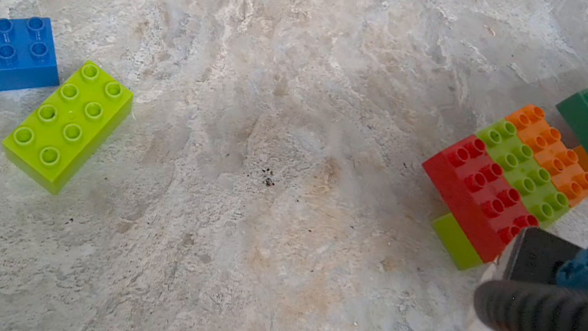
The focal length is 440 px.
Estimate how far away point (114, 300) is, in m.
0.208
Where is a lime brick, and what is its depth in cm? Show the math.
Position in the image: (64, 131)
Edge pixels: (25, 172), (110, 76)
Apparent size = sqrt((110 - 25)^2 + (172 - 76)^2) = 128 px
Physical size: about 6.3 cm
Depth = focal length * physical size / apparent size = 440 * 6.3 / 128 = 21.7 cm
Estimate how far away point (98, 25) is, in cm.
27.2
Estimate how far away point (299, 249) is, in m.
0.242
